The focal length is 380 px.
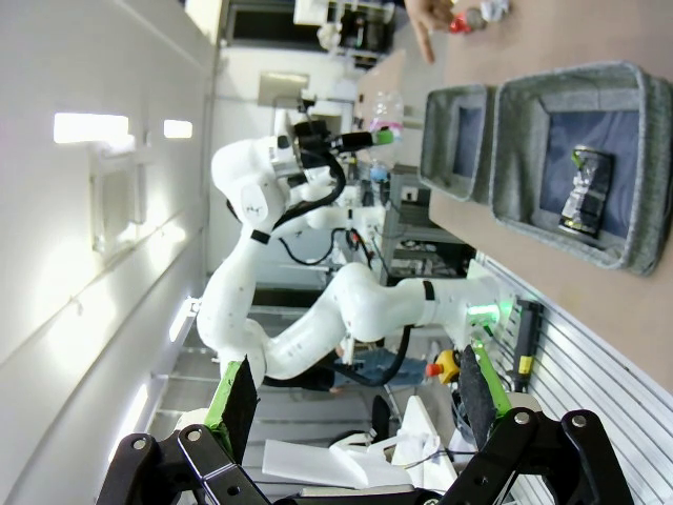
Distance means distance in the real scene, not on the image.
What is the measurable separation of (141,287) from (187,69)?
2.705m

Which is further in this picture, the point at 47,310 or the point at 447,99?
the point at 47,310

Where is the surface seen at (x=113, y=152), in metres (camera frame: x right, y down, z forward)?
(-1.697, -0.834, 2.524)

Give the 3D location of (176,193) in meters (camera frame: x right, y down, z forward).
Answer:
(-1.822, -0.781, 4.119)

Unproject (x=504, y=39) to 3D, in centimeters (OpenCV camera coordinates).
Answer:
(33.4, -43.8, 62.2)

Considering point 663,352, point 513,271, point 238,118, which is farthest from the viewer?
point 238,118

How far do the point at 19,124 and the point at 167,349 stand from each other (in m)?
2.913

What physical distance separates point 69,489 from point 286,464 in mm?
1971

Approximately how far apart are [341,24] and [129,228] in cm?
336.2

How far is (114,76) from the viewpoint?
2.341m

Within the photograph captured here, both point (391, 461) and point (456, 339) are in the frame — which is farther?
point (391, 461)

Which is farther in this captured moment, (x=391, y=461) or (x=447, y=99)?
(x=391, y=461)

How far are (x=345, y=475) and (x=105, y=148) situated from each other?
2652mm

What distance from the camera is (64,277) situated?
1.947 meters

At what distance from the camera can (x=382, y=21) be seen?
413.1 cm

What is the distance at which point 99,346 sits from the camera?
2351 millimetres

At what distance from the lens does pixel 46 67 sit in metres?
1.517

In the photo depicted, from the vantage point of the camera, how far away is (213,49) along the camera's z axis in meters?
4.802

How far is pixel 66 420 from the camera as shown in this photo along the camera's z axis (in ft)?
5.998

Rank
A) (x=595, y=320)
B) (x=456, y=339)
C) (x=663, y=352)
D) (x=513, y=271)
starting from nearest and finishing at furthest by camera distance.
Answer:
(x=663, y=352) → (x=595, y=320) → (x=513, y=271) → (x=456, y=339)

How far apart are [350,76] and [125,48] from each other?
11.272 ft

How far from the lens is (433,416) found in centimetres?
112.2

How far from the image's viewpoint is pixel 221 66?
16.072 ft
